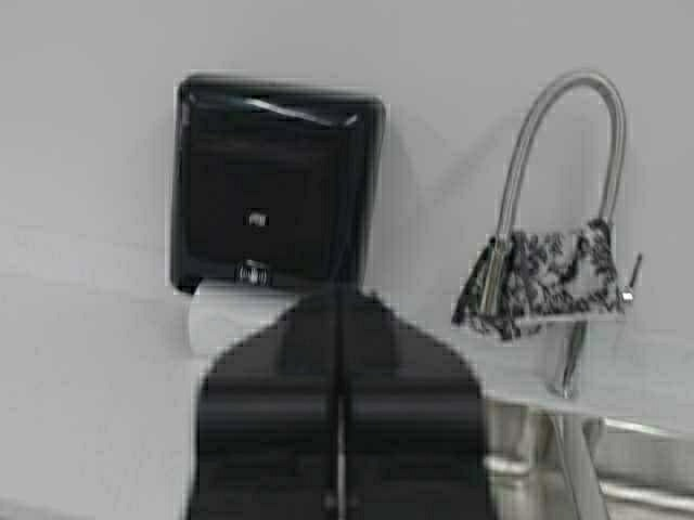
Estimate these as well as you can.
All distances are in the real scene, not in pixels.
The Euclidean distance from the spot at pixel <512, 143> to the spot at pixel <36, 317> measures 81.4 cm.
In camera coordinates, the spot at pixel <135, 121> has a depth of 119.6 cm.
The depth of the spot at pixel <568, 156> is 110.0 cm.
The distance of the spot at pixel <135, 121> from the spot at pixel <450, 52> is about 52.7 cm.
